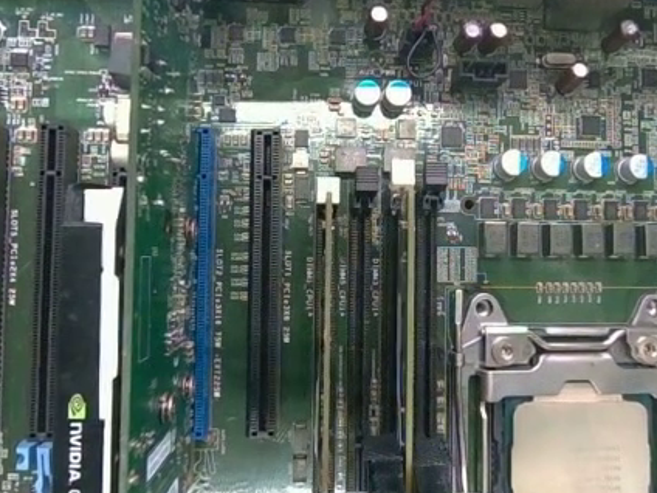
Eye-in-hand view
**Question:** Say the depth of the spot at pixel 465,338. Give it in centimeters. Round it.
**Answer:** approx. 19 centimeters

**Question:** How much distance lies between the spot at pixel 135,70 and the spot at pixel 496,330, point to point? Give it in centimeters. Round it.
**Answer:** approx. 13 centimeters

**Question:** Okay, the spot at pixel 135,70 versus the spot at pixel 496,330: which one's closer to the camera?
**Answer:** the spot at pixel 135,70

